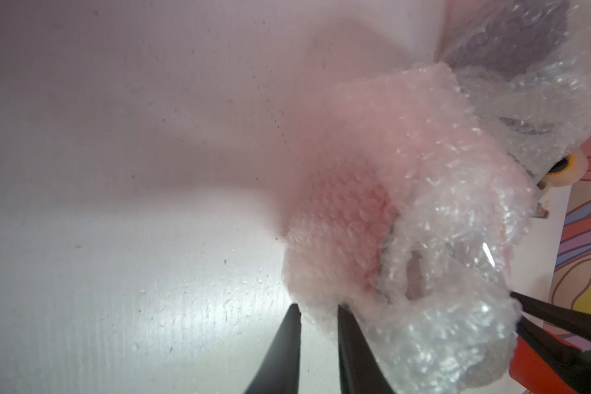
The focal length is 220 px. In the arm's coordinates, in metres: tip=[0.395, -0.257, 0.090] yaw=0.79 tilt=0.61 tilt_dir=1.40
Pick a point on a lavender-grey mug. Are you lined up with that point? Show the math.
Lavender-grey mug: at (507, 42)
Going straight down, the gripper lands at: (267, 257)
Gap right in the image ≈ 0.155 m
Gap up in the image ≈ 0.139 m
Image right, in the arm's axes = (cos(yaw), sin(yaw)) = (cos(0.79), sin(0.79)) = (0.704, 0.710)
Image up, in the arm's axes = (-sin(yaw), cos(yaw)) = (-0.710, 0.704)
Move = gap right × image right + gap up × image up = 0.155 × (0.704, 0.710) + 0.139 × (-0.710, 0.704) = (0.010, 0.208) m
New position = tip + move = (0.395, -0.257) + (0.010, 0.208) = (0.405, -0.049) m
Distance to move = √(0.010² + 0.208²) = 0.208 m
Lined up (within 0.02 m)? 0.208 ≥ 0.02, so no
